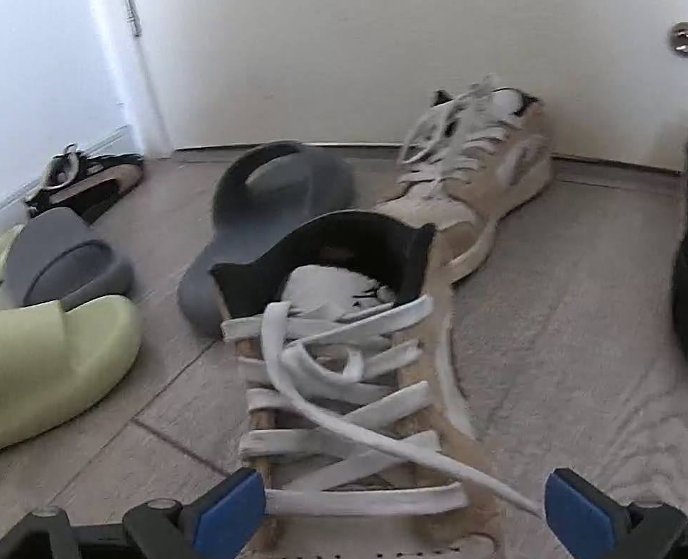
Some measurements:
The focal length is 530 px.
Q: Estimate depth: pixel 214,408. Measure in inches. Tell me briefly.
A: 11.5 in, roughly.
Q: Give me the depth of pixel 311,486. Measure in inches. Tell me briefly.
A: Approximately 5.4 in.
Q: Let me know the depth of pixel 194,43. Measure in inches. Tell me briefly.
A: About 25.7 in from the camera.
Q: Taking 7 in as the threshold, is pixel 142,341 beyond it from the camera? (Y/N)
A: Y.
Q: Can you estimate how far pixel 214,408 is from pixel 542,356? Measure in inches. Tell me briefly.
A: 7.3 in
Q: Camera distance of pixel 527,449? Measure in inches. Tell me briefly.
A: The depth is 8.7 in.
